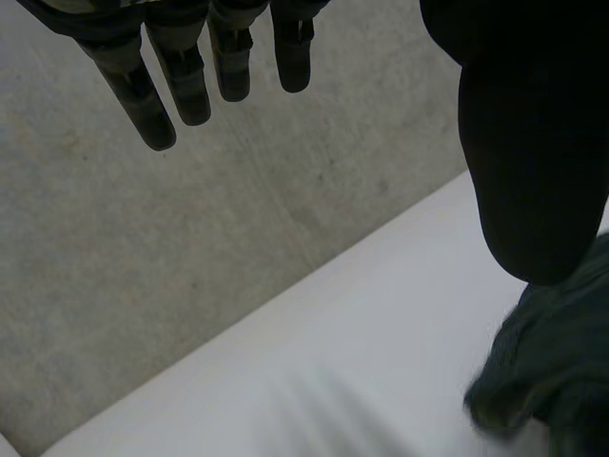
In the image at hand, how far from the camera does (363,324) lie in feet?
1.405

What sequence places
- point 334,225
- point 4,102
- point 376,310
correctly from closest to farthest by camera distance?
point 376,310 < point 4,102 < point 334,225

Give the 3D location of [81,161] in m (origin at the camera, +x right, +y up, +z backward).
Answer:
(-0.349, 0.110, -0.577)

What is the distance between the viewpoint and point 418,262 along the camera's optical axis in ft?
1.568

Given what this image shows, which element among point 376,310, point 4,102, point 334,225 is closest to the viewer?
point 376,310

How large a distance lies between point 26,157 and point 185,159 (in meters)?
0.227

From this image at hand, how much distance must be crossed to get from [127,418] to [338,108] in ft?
2.068

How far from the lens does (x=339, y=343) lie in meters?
0.421

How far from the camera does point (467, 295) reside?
15.34 inches

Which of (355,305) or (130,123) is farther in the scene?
(130,123)

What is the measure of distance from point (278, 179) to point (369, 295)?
0.315 meters

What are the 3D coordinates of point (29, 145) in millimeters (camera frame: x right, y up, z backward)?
(-412, 129, -551)

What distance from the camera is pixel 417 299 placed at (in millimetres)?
421

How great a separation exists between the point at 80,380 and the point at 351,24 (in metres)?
0.797

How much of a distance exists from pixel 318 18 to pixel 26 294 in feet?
2.238

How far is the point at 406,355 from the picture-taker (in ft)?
1.186

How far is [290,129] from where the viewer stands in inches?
27.28

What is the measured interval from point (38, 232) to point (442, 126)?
0.774 metres

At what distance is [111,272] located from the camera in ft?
1.987

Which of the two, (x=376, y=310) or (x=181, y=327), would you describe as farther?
(x=181, y=327)

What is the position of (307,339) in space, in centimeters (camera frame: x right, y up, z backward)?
(0.3, -13.0, -45.2)

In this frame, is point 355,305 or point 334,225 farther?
point 334,225

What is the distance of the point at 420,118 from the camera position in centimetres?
78.9
